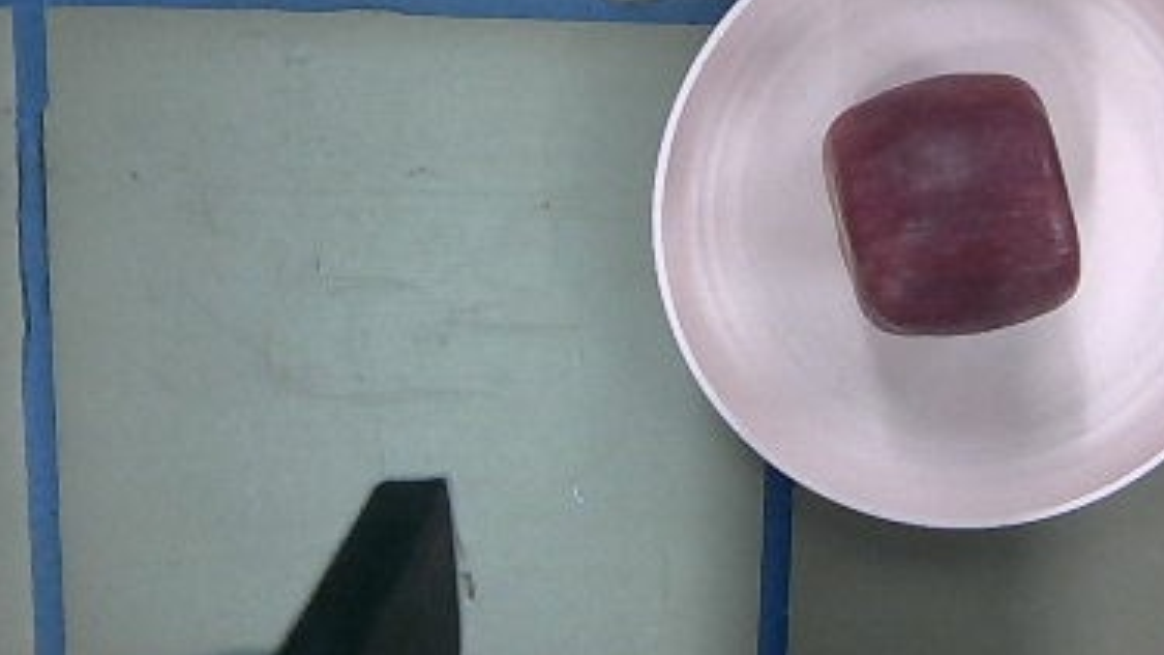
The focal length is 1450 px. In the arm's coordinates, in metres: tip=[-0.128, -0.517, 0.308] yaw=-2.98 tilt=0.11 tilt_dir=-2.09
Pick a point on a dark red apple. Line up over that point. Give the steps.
Dark red apple: at (948, 184)
Going straight down, the gripper lands at: (778, 169)
Offset right in the image ~ 0.041 m
Offset up in the image ~ 0.004 m
Image right, in the arm's axes = (cos(yaw), sin(yaw)) = (cos(-2.98), sin(-2.98)) = (-0.987, -0.161)
Image up, in the arm's axes = (-sin(yaw), cos(yaw)) = (0.161, -0.987)
Move = offset right * image right + offset up * image up = 0.041 * (-0.987, -0.161) + 0.004 * (0.161, -0.987) = (-0.040, -0.011) m
New position = tip + move = (-0.128, -0.517) + (-0.040, -0.011) = (-0.168, -0.528) m
Distance to move = sqrt((-0.040)**2 + (-0.011)**2) = 0.041 m
Lined up already (within 0.02 m)? 0.041 >= 0.02, so no
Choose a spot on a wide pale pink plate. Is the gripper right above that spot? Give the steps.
Wide pale pink plate: at (1016, 423)
Going straight down, the gripper lands at: (778, 169)
Offset right in the image ~ 0.075 m
Offset up in the image ~ -0.084 m
Image right, in the arm's axes = (cos(yaw), sin(yaw)) = (cos(-2.98), sin(-2.98)) = (-0.987, -0.161)
Image up, in the arm's axes = (-sin(yaw), cos(yaw)) = (0.161, -0.987)
Move = offset right * image right + offset up * image up = 0.075 * (-0.987, -0.161) + (-0.084) * (0.161, -0.987) = (-0.088, 0.071) m
New position = tip + move = (-0.128, -0.517) + (-0.088, 0.071) = (-0.216, -0.446) m
Distance to move = sqrt((-0.088)**2 + 0.071**2) = 0.113 m
Lined up (within 0.02 m)? 0.113 >= 0.02, so no
